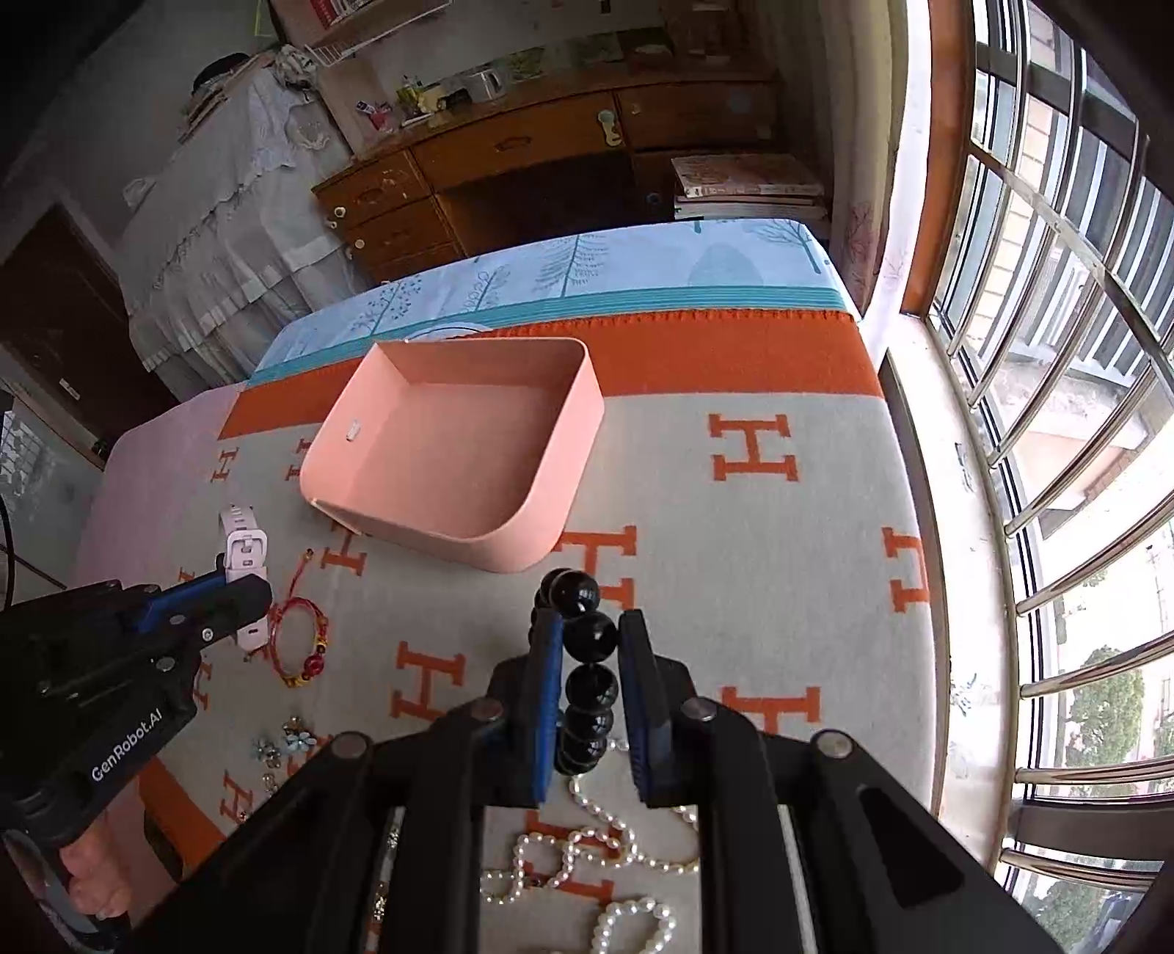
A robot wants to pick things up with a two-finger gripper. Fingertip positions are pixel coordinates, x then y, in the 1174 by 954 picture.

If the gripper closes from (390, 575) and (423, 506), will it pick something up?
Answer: Yes

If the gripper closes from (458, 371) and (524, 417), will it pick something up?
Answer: No

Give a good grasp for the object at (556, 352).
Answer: [[361, 566], [414, 501]]

